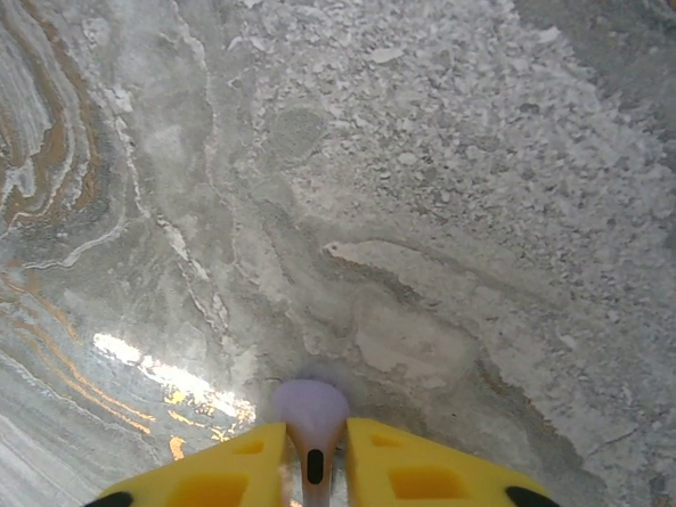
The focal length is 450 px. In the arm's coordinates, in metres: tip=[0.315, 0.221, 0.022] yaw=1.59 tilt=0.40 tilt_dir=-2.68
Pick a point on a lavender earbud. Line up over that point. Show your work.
Lavender earbud: pixel (311, 414)
Spot straight below the gripper: (318, 442)
Gap right in the picture ≈ -0.002 m
Gap up in the picture ≈ 0.006 m
Picture right, in the arm's axes = (cos(yaw), sin(yaw)) = (cos(1.59), sin(1.59)) = (-0.019, 1.000)
Picture up, in the arm's axes = (-sin(yaw), cos(yaw)) = (-1.000, -0.019)
Move = gap right × picture right + gap up × picture up = -0.002 × (-0.019, 1.000) + 0.006 × (-1.000, -0.019) = (-0.006, -0.002) m
New position = tip + move = (0.315, 0.221) + (-0.006, -0.002) = (0.309, 0.219) m
Length of the move = √((-0.006)² + (-0.002)²) = 0.006 m
Lined up to begin with (within 0.02 m)? 0.006 < 0.02, so yes
